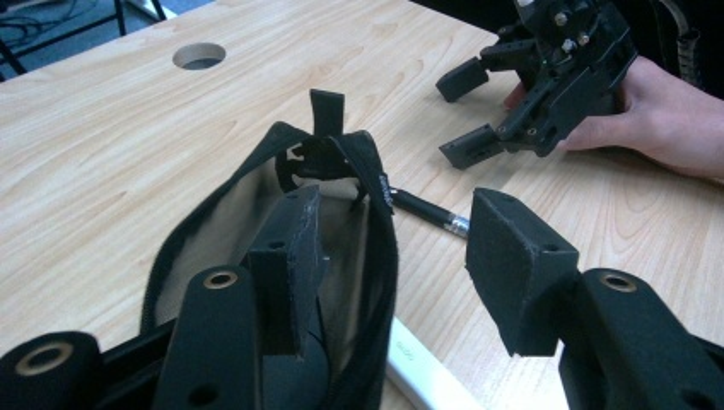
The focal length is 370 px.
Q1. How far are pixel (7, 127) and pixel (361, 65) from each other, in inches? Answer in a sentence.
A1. distance from pixel (7, 127) to pixel (361, 65) is roughly 11.6 in

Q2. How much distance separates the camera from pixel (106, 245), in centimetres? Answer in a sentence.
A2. Pixel (106, 245) appears at a camera distance of 22.8 cm.

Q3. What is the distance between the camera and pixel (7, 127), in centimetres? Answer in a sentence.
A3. Pixel (7, 127) appears at a camera distance of 28.7 cm.

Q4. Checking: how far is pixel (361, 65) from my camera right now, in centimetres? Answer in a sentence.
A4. Measured from the camera, pixel (361, 65) is 36.2 cm away.

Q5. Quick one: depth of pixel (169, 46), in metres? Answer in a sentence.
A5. The distance between the lens and pixel (169, 46) is 0.367 m.

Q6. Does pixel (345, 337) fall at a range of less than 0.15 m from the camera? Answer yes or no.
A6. no

